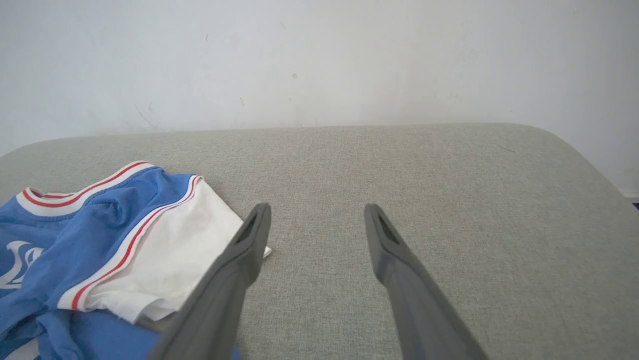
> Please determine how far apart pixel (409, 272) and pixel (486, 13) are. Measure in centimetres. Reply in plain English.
Straight line: 49.0 centimetres.
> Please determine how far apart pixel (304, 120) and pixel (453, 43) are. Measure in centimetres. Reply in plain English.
Straight line: 31.4 centimetres.
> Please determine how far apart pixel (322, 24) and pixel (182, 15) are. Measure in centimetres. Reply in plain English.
Straight line: 24.9 centimetres.
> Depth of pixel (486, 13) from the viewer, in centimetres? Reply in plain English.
It's 38.2 centimetres away.
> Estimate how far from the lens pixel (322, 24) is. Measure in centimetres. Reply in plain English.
I'd say 42.0 centimetres.
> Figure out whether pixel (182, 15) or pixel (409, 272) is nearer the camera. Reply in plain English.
Pixel (409, 272).
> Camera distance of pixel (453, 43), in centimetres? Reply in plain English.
41.9 centimetres or so.
